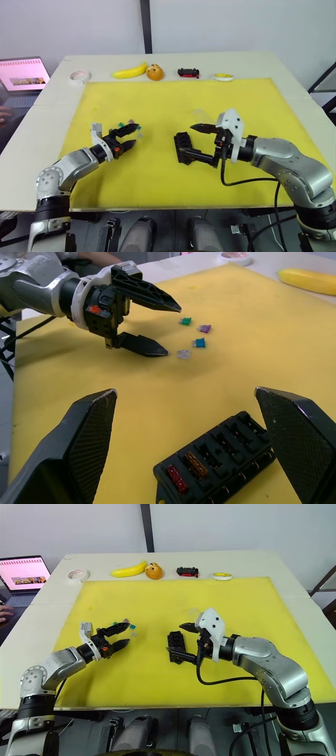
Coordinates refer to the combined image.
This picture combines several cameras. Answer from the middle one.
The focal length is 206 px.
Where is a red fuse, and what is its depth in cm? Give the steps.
Location: (176, 478)
Edges: (168, 466), (185, 492)
Size in the image = √((185 - 168)² + (492 - 466)²) = 31 px
Actual size ≈ 2.1 cm
Depth = focal length · actual size / size in the image = 206 · 2.1 / 31 = 14.0 cm
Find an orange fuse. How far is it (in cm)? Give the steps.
Location: (195, 464)
Edges: (186, 454), (205, 475)
Size in the image = √((205 - 186)² + (475 - 454)²) = 28 px
Actual size ≈ 2.0 cm
Depth = focal length · actual size / size in the image = 206 · 2.0 / 28 = 14.7 cm
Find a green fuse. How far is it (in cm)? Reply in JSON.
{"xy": [185, 321], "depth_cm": 34.5}
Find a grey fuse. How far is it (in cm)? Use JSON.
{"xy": [183, 354], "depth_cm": 28.5}
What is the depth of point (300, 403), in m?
0.07
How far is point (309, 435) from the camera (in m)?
0.07
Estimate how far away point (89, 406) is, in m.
0.07
